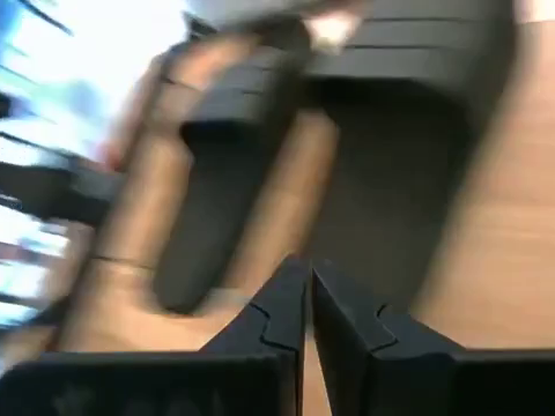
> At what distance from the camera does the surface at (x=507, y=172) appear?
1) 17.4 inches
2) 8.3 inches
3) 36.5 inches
2
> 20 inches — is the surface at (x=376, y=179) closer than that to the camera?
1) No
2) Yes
2
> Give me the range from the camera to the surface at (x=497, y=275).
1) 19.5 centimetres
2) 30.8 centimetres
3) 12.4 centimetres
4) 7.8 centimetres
1
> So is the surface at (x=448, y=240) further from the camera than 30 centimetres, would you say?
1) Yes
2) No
2
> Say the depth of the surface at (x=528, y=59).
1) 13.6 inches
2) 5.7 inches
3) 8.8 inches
3
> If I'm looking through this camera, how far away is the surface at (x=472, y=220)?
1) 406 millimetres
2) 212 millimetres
2
